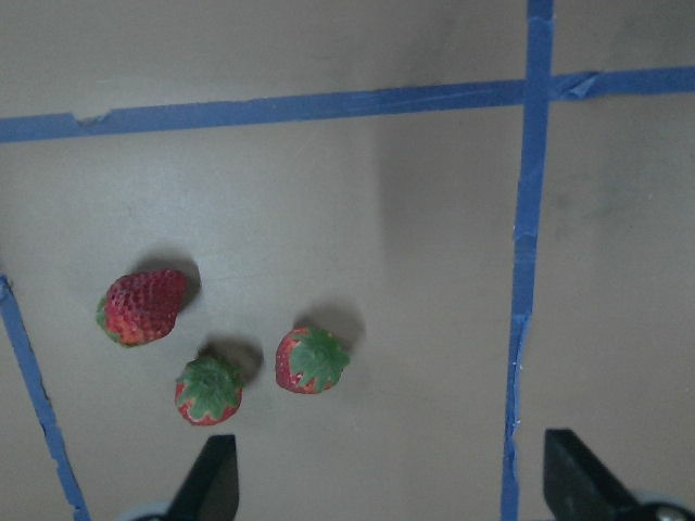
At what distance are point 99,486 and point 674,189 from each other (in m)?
0.323

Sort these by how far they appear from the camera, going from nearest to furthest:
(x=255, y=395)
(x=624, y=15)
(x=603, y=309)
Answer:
(x=624, y=15) → (x=603, y=309) → (x=255, y=395)

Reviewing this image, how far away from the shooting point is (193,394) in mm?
222

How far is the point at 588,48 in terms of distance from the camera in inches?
7.63

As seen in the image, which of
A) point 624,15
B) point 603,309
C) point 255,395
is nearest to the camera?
point 624,15

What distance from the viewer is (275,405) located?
0.843ft

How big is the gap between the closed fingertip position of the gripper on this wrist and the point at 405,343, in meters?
0.085

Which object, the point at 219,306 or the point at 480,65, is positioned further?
the point at 219,306

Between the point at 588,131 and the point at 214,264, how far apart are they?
0.554 ft

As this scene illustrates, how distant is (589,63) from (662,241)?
0.281ft

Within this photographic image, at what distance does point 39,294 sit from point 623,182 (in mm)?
266

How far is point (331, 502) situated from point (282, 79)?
22.1 centimetres

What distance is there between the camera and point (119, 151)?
0.691 feet

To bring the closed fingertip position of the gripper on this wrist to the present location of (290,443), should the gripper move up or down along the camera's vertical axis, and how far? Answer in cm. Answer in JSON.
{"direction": "down", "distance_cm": 3.8}

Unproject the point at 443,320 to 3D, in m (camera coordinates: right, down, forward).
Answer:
(0.044, 0.028, 0.237)

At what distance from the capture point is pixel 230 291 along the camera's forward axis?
0.768 ft

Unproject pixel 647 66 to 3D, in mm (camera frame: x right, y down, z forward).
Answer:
(116, -76, 196)

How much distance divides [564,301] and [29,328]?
0.253 m

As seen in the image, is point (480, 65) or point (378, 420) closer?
point (480, 65)

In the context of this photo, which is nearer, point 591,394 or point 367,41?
point 367,41

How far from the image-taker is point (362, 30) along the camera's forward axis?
0.632ft

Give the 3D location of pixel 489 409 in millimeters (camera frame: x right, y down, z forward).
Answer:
(71, 75, 255)

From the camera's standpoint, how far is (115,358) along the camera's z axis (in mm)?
248

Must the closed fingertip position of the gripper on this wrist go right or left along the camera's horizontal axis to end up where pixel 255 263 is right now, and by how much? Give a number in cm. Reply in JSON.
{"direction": "left", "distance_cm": 5.5}

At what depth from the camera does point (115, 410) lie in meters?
0.259

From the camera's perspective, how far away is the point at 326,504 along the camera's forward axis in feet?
0.918

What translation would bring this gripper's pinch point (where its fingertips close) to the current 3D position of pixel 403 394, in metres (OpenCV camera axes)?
(0.015, 0.009, 0.092)
